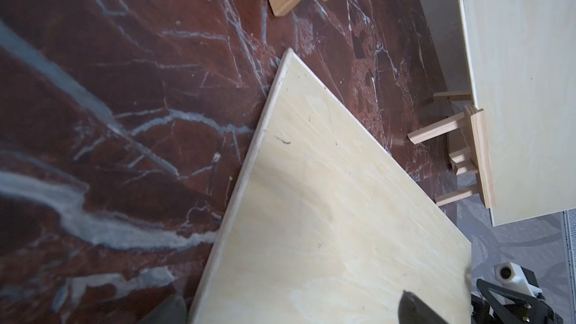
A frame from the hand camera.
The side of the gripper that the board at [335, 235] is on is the right.
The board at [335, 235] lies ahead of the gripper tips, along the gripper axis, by seventy millimetres.
